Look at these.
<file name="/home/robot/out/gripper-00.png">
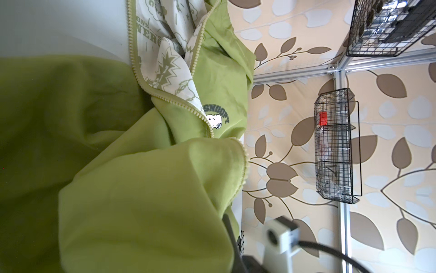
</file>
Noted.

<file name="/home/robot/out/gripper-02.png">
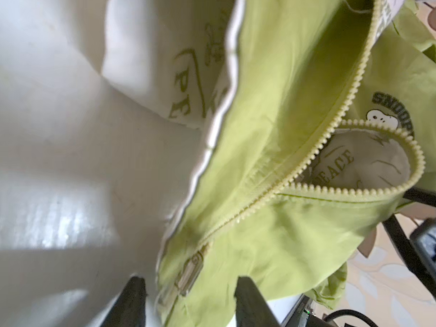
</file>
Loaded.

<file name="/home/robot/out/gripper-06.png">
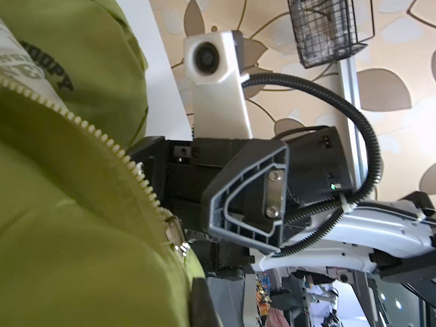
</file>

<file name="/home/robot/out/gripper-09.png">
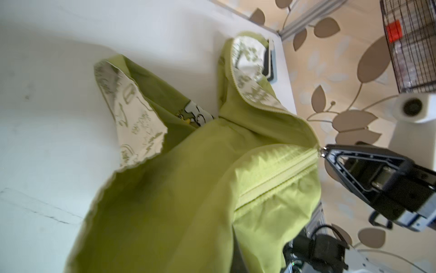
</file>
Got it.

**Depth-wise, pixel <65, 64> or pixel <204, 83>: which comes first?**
Pixel <65, 64>.

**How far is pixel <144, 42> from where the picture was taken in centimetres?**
31.4 cm.

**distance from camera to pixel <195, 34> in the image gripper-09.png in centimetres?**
40.3 cm.

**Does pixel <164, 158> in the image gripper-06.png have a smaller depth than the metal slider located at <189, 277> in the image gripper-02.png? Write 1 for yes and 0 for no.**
0

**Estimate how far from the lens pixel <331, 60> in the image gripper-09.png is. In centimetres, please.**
63.4 cm.

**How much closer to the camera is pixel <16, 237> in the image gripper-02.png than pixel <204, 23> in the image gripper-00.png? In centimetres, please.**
14.6 cm.

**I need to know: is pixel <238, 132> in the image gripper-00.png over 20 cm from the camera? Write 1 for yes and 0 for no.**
1

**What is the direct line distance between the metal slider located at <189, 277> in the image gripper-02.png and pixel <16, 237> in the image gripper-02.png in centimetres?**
6.4 cm.

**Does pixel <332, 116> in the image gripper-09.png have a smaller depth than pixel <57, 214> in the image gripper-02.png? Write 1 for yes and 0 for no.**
0

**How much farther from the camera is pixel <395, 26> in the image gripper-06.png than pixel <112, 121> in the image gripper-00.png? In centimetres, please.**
41.3 cm.

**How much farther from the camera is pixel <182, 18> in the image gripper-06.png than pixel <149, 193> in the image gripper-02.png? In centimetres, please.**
54.5 cm.

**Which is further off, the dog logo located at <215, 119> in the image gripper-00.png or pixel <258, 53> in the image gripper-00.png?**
Pixel <258, 53> in the image gripper-00.png.

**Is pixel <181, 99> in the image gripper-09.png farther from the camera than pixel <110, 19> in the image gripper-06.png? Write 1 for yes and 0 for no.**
1

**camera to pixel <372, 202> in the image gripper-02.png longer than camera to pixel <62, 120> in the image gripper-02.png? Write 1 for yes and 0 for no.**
1

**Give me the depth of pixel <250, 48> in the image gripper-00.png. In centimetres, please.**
59.5 cm.

